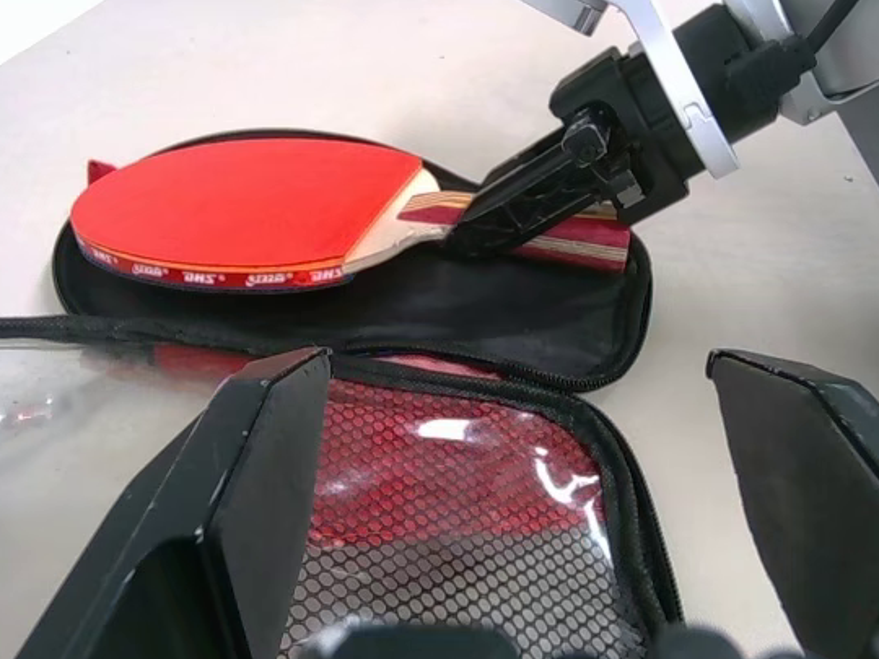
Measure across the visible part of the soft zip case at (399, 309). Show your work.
Real span ≈ 23.6 cm
Edges: (63, 301), (649, 315)
Apparent span = √((649 − 63)² + (315 − 301)²) = 586 px
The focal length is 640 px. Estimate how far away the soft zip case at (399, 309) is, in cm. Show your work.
Distance = focal length × real span ÷ apparent span = 640 × 23.6 ÷ 586 = 25.8 cm
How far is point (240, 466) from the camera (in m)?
0.065
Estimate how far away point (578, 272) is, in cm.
27.7
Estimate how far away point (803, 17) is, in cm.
20.5
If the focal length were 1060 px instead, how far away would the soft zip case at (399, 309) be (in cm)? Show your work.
Distance = focal length × real span ÷ apparent span = 1060 × 23.6 ÷ 586 = 42.7 cm
